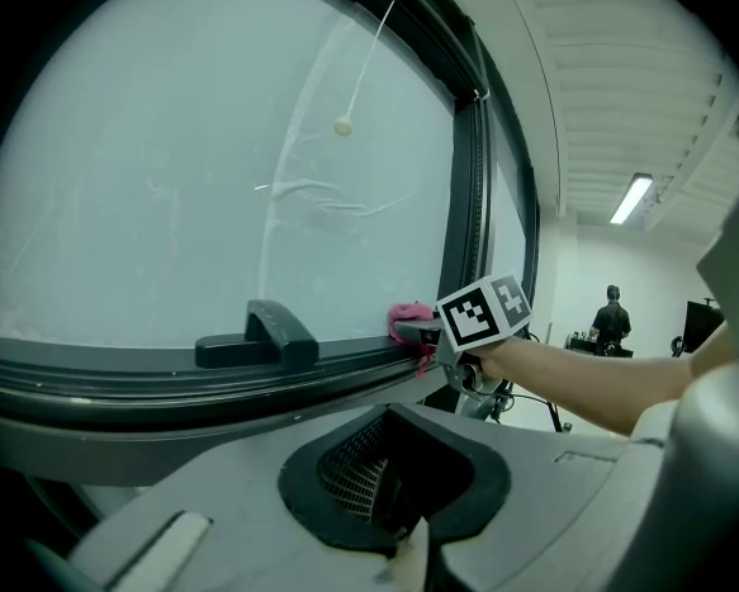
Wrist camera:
> Depth reading at the spot at column 510, row 166? Roughly is fine.
About 94 cm
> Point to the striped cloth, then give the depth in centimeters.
There isn't a striped cloth in this view.
> Which is nearest the camera out of the spot at column 514, row 345 and the spot at column 398, row 127?
The spot at column 514, row 345
> What's the depth to the pink cloth? Roughly is fine.
About 30 cm
